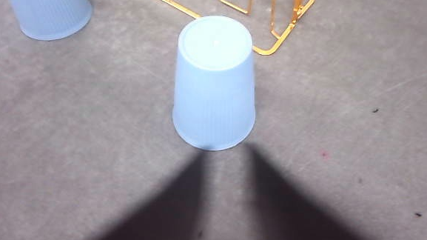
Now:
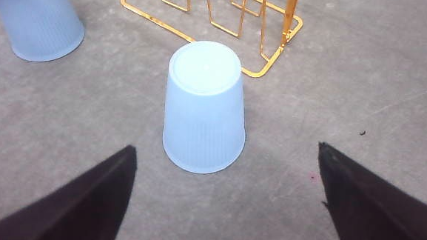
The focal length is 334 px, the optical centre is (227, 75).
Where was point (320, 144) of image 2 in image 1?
[331, 121]
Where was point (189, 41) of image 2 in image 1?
[198, 18]
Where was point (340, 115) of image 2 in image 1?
[353, 92]
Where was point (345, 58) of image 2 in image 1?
[358, 35]
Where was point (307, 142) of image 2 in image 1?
[318, 120]
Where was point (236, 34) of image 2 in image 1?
[245, 11]
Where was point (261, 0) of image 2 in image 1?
out of view
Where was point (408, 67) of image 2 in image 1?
[424, 43]
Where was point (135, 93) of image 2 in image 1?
[144, 71]
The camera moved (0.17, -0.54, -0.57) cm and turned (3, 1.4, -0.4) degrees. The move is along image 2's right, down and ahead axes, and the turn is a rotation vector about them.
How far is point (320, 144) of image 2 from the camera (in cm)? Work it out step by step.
Same point in image 1: (331, 121)
Lens distortion: small
With the camera's turn undone = (331, 121) rotated by (-3, -1.4, 0.4) degrees = (323, 139)
Disparity in y = 139 − 144 = -5 px, too small to triangulate
Estimated depth ≈ 34.4 cm
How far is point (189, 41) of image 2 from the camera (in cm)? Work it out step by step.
Same point in image 1: (198, 18)
Lens distortion: small
With the camera's turn undone = (198, 18) rotated by (-3, -1.4, 0.4) degrees = (190, 36)
Disparity in y = 36 − 41 = -5 px, too small to triangulate
Estimated depth ≈ 42.6 cm
